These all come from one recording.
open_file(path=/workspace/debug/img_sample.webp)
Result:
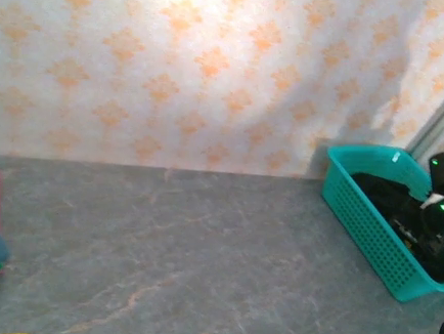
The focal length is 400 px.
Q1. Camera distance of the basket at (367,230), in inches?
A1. about 29.6 inches

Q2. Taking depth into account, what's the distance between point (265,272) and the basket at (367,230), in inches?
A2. about 9.0 inches

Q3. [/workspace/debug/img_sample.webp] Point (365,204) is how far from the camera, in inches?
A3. about 29.2 inches

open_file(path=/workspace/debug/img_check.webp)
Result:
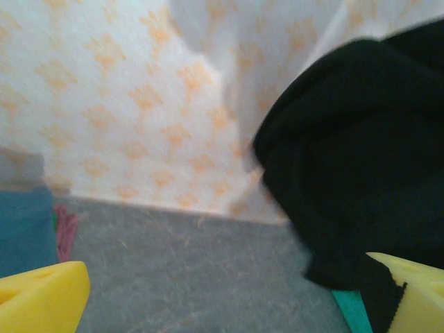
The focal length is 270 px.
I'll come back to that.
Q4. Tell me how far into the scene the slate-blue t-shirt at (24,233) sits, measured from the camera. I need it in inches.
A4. about 17.2 inches

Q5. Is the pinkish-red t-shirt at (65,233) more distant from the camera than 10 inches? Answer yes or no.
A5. yes

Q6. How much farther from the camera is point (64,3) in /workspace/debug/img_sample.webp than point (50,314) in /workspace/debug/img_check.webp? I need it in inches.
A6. 18.5 inches

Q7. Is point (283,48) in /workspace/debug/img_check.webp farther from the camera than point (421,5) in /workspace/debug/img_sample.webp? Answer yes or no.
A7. no

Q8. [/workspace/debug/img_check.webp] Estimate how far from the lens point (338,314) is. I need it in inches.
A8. about 24.9 inches

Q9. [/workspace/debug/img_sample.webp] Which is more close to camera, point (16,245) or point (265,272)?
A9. point (16,245)

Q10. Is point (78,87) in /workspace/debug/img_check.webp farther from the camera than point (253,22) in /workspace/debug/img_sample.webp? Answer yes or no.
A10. no

